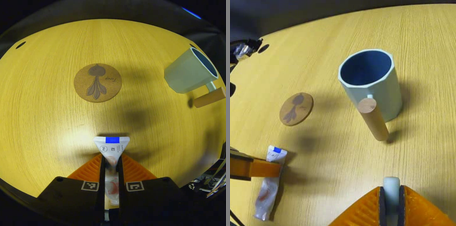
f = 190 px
please estimate depth for the toothbrush seen at (391,185)
Answer:
128 millimeters
How far from the camera would you say pixel (436,161) is?
Answer:
215 millimeters
Give me the range from the camera to pixel (304,11).
Answer:
612 millimeters
In this picture, how far from the camera is pixel (274,103)?
Answer:
424 millimeters
